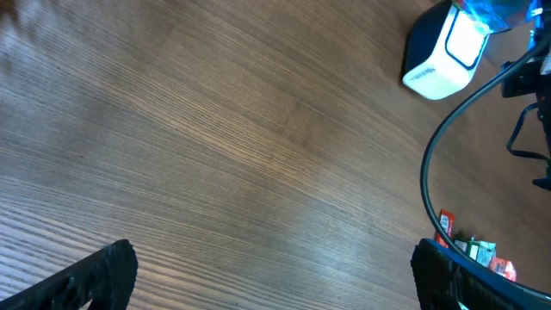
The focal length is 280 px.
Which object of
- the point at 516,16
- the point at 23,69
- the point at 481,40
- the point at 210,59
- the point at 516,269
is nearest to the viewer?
the point at 23,69

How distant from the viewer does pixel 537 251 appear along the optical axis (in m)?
0.613

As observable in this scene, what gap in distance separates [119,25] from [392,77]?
36.7cm

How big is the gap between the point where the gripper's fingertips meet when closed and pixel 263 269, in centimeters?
26.3

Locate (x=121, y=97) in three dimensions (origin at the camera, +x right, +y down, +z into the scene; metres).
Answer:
(-0.152, -0.057, 0.273)

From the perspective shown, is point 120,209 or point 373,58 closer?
point 120,209

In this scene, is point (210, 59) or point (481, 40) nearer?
point (210, 59)

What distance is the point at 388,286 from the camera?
424 mm

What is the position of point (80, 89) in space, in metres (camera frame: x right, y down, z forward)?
(-0.183, -0.062, 0.259)

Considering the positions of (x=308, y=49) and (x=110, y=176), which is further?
(x=308, y=49)

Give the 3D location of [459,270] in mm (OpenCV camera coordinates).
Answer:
(48, 30, 73)

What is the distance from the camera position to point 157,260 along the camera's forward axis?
287mm

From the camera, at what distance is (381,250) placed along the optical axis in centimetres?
41.8

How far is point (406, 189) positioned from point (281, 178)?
0.223 m

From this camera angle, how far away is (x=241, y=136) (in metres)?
0.325

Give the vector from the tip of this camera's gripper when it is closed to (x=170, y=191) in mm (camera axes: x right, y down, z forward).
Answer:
(-110, 4, 197)

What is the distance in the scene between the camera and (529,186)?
0.601m

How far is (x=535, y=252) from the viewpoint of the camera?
0.609m

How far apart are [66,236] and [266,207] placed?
20.0cm

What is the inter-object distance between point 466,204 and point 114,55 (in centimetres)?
58.8

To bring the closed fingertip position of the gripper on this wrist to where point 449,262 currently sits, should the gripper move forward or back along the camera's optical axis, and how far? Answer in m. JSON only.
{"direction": "back", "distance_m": 0.019}

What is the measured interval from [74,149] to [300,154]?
24.1cm

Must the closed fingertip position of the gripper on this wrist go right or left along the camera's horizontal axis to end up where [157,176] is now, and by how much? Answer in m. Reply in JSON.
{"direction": "left", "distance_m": 0.121}

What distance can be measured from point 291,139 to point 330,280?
0.650 feet

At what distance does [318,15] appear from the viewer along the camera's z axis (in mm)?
372

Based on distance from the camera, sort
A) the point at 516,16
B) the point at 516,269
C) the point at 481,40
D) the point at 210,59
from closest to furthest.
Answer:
the point at 210,59 → the point at 516,16 → the point at 481,40 → the point at 516,269

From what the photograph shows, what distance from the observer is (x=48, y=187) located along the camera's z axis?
0.249 metres
